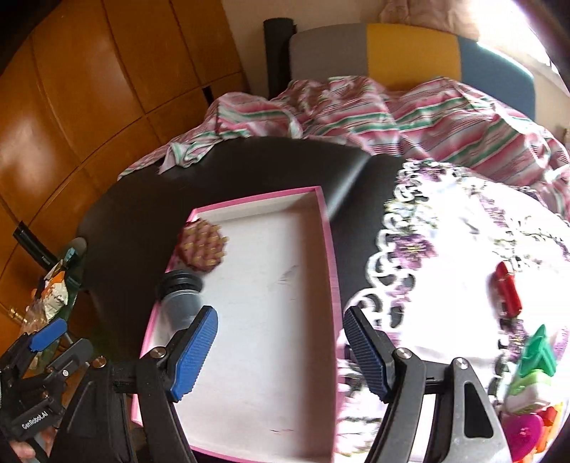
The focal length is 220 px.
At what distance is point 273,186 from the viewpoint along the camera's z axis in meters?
0.360

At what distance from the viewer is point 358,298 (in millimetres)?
202

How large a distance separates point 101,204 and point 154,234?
48.8 centimetres

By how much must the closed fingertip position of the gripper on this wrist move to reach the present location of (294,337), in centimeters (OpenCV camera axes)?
(1.2, 4.5, 6.0)

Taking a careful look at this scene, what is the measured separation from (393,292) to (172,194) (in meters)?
0.458

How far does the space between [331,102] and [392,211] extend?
47.8 cm

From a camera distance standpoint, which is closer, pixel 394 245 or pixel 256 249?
pixel 394 245

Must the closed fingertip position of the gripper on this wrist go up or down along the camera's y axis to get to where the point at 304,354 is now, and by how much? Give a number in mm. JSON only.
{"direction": "down", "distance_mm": 57}

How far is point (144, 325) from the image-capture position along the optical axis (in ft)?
0.779

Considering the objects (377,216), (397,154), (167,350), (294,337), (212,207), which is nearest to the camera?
(167,350)

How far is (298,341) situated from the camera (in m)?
0.186

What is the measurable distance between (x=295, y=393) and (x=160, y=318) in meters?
0.164

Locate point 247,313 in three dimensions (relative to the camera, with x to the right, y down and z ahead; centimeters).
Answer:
(-3.3, 6.6, 21.6)

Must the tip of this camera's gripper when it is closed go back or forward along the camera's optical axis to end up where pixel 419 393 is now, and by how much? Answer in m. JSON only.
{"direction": "back", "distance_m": 0.082}

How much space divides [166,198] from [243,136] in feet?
0.909

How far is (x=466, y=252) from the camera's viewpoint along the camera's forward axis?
0.200m

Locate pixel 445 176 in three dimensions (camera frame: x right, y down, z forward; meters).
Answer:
(0.285, -0.124, 0.282)

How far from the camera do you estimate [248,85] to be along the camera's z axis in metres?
1.184

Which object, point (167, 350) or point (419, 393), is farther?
point (167, 350)

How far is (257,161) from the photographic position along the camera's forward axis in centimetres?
43.2

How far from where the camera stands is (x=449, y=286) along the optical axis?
0.184m

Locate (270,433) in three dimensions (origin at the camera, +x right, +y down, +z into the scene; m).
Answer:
(-0.008, 0.155, 0.135)

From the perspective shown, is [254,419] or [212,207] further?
[212,207]

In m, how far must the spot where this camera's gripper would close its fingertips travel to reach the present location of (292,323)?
0.078

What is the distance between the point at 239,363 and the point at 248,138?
545mm

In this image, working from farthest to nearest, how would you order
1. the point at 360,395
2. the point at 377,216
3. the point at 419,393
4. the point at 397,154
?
the point at 397,154
the point at 377,216
the point at 360,395
the point at 419,393

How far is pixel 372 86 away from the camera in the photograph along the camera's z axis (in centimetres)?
52.3
